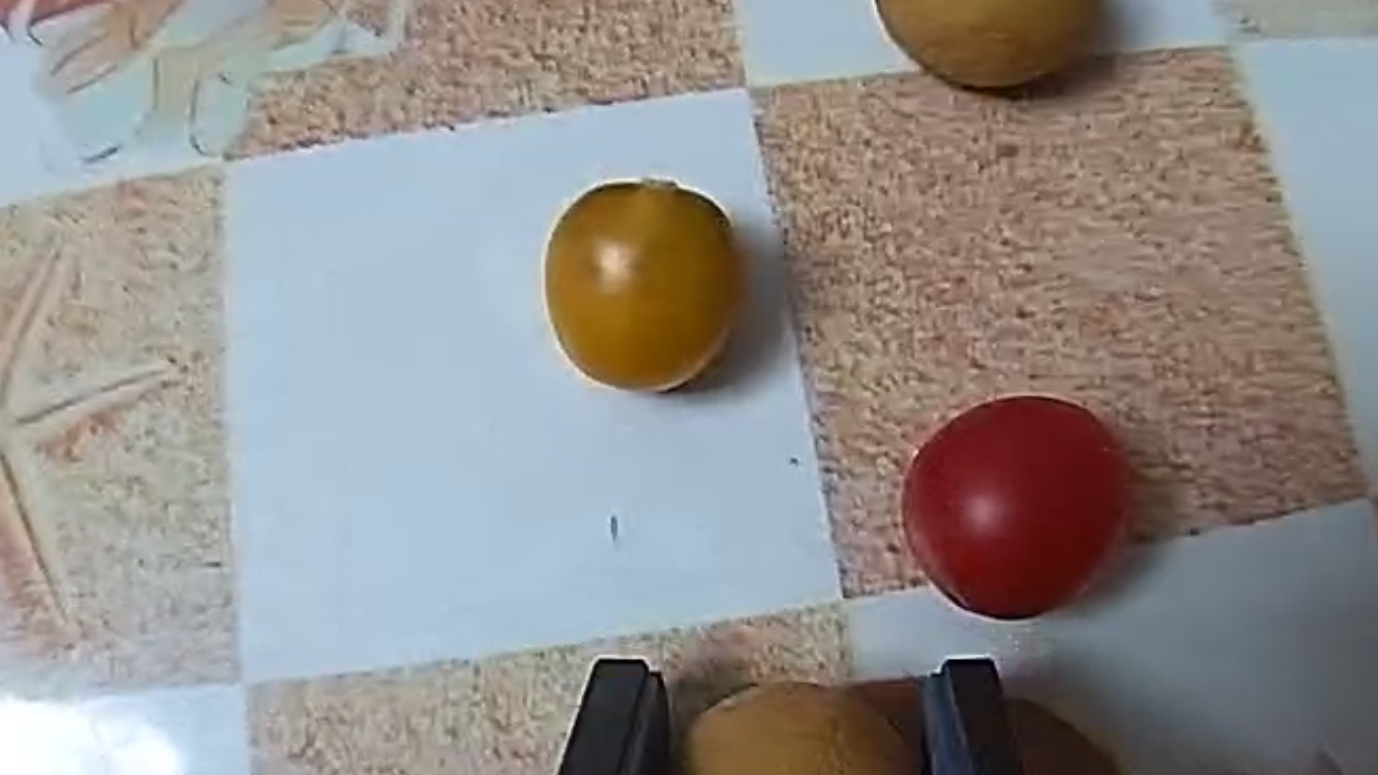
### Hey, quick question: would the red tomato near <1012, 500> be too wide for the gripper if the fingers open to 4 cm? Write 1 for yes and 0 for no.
0

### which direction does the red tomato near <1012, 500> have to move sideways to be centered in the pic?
left

